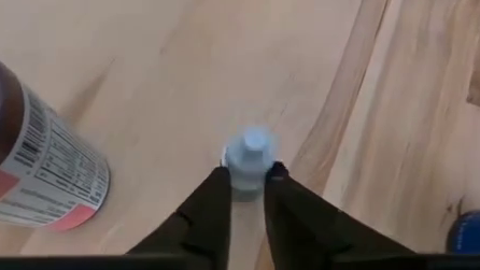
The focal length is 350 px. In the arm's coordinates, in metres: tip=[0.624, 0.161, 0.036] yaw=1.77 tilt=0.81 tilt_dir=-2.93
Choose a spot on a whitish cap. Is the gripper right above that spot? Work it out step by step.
Whitish cap: at (249, 154)
Going straight down, the gripper lands at: (247, 189)
Offset right in the image ~ 0.000 m
Offset up in the image ~ 0.008 m
Image right, in the arm's axes = (cos(yaw), sin(yaw)) = (cos(1.77), sin(1.77)) = (-0.198, 0.980)
Image up, in the arm's axes = (-sin(yaw), cos(yaw)) = (-0.980, -0.198)
Move = offset right * image right + offset up * image up = 0.000 * (-0.198, 0.980) + 0.008 * (-0.980, -0.198) = (-0.008, -0.002) m
Goal = tip + move = (0.624, 0.161) + (-0.008, -0.002) = (0.616, 0.159) m
Length of the move = sqrt((-0.008)**2 + (-0.002)**2) = 0.008 m
Lined up (within 0.02 m)? 0.008 < 0.02, so yes
